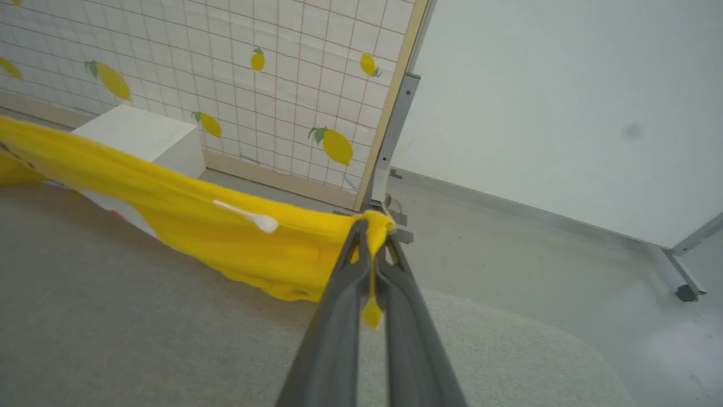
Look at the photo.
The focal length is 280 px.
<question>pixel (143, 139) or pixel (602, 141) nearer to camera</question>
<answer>Pixel (143, 139).</answer>
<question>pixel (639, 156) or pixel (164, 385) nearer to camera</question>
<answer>Pixel (164, 385).</answer>
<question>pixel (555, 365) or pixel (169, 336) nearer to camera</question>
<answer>Pixel (169, 336).</answer>
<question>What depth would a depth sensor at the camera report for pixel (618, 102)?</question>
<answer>0.704 m.</answer>
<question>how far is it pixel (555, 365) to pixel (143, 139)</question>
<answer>0.870 m.</answer>
